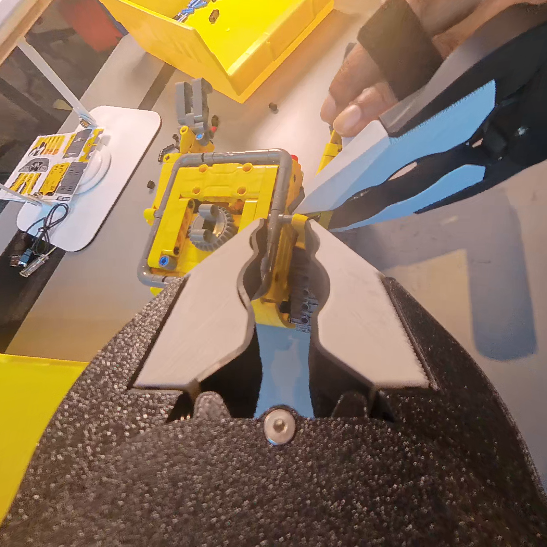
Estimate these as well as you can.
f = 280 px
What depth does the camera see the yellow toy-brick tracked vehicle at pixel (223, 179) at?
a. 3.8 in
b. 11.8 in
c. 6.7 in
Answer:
c
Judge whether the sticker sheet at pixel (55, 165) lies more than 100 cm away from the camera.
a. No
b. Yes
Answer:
a
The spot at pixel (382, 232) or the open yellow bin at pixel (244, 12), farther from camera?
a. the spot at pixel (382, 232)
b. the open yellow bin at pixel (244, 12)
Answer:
b
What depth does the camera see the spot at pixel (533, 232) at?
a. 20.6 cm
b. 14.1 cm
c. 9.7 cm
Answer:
a
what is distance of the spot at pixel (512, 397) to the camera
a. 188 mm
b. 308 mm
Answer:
a
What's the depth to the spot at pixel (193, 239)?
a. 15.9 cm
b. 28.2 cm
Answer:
a
